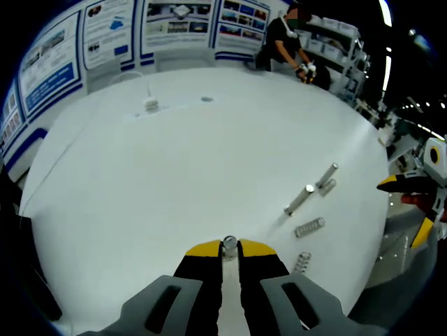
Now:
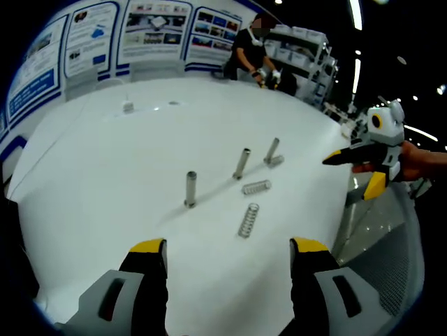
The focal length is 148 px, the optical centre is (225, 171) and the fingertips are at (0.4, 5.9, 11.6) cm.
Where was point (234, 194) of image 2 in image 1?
[286, 237]
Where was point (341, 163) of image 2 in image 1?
[395, 191]
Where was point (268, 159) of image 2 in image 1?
[320, 185]
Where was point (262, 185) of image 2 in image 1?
[316, 224]
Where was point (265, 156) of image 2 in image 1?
[318, 181]
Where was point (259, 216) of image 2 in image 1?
[311, 265]
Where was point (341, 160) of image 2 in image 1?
[395, 188]
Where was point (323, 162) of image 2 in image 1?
[377, 186]
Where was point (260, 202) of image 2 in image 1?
[312, 246]
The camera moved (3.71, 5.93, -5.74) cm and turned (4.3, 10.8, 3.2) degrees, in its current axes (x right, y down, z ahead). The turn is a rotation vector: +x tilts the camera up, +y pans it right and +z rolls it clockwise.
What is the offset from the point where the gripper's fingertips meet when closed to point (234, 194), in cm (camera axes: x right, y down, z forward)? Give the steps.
Match in image 1: (286, 237)
Lens distortion: too large to triangulate
Estimated depth ≈ 23.1 cm
Right of the camera ≈ 1.3 cm
Down from the camera ≈ 3.7 cm
From the fingertips = (right, down, depth) - fingertips = (1.3, 3.7, 23.1) - (0.4, 5.9, 11.6) = (0.9, -2.2, 11.5) cm
Would closing now pinch that exact spot? no
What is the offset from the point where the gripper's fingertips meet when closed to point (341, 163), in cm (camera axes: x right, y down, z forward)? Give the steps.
Match in image 1: (395, 191)
Lens distortion: too large to triangulate
Estimated depth ≈ 23.1 cm
Right of the camera ≈ 23.3 cm
Down from the camera ≈ -1.6 cm
From the fingertips = (right, down, depth) - fingertips = (23.3, -1.6, 23.1) - (0.4, 5.9, 11.6) = (22.9, -7.5, 11.5) cm
Would closing now pinch that exact spot? no
